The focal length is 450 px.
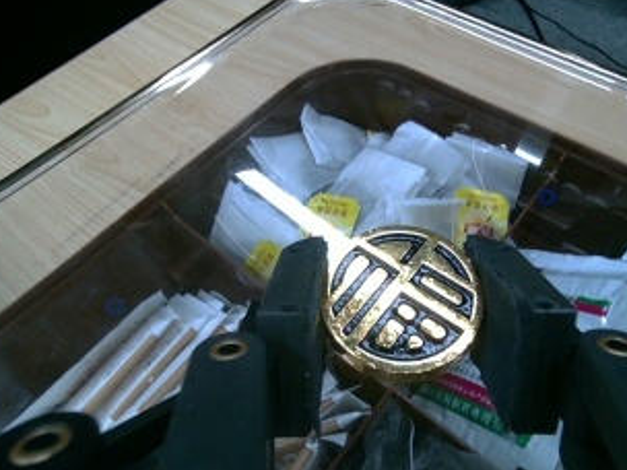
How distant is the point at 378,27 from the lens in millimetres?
345

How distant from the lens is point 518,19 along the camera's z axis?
135.7cm

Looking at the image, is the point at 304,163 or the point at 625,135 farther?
the point at 625,135

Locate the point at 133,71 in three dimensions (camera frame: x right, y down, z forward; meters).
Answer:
(-0.136, -0.125, 0.355)

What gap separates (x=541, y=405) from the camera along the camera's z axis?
7.2 centimetres

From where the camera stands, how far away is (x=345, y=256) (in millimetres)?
99

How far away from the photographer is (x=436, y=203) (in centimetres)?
18.0

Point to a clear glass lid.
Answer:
(128,188)

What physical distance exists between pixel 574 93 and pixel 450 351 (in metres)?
0.270

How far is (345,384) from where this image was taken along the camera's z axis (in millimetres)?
149

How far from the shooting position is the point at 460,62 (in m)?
0.309

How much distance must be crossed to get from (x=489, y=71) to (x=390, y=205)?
0.180m

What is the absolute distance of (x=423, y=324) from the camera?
8.6cm

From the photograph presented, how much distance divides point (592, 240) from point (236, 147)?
0.172 metres

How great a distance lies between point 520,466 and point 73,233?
260 millimetres

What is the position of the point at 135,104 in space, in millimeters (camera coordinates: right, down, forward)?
(-126, -94, 333)

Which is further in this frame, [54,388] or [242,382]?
[54,388]

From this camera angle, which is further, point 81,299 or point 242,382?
point 81,299
